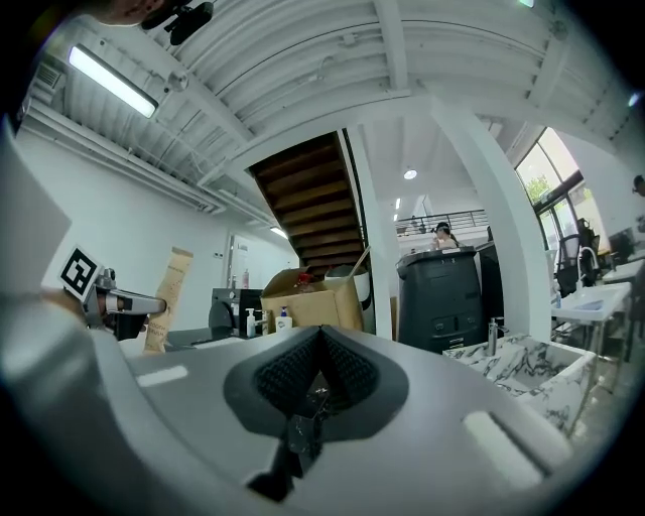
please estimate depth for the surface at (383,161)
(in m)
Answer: 4.016 m or so.
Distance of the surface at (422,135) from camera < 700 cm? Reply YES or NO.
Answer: YES
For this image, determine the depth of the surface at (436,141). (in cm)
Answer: 306.0 cm or so.
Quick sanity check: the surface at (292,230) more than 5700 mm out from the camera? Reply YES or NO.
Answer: NO
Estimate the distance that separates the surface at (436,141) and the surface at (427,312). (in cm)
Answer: Around 485.4 cm, point to point.
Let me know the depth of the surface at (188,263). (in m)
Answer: Somewhere near 0.241 m.
